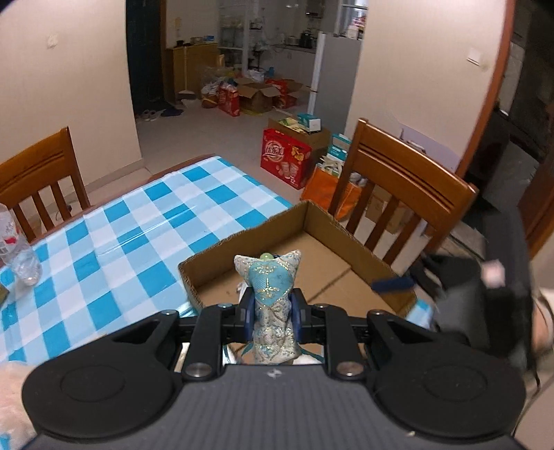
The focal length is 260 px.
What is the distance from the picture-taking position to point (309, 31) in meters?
3.65

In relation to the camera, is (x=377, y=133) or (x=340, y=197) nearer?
(x=377, y=133)

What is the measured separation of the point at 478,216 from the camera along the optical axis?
1.87 meters

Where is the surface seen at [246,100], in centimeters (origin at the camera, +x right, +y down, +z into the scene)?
(-34.8, -163.6, 288.2)

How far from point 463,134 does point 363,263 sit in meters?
1.40

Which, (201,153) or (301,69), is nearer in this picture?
(201,153)

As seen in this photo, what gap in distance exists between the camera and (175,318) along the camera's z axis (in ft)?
0.29

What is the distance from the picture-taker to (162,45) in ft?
8.88

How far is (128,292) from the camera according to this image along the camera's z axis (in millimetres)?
372

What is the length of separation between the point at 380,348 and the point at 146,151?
259.1cm

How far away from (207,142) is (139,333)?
253.2 cm

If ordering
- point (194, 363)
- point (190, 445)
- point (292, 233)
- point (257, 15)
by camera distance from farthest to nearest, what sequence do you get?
point (257, 15) → point (292, 233) → point (194, 363) → point (190, 445)

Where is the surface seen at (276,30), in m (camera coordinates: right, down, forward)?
(0.040, -3.605, 3.578)

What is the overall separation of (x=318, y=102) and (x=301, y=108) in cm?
129.7

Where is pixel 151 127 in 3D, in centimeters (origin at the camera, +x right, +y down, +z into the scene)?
(-143.6, -122.7, 259.1)

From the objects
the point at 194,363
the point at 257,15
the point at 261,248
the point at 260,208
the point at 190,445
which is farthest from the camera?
the point at 257,15

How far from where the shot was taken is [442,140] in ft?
4.20

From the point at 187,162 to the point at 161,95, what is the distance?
3512 mm

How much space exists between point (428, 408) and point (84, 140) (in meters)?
2.15

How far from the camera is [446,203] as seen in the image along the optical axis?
542 millimetres

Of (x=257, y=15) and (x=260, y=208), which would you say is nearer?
(x=260, y=208)

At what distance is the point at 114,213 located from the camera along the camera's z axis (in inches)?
19.58

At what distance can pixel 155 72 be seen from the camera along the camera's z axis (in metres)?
2.94
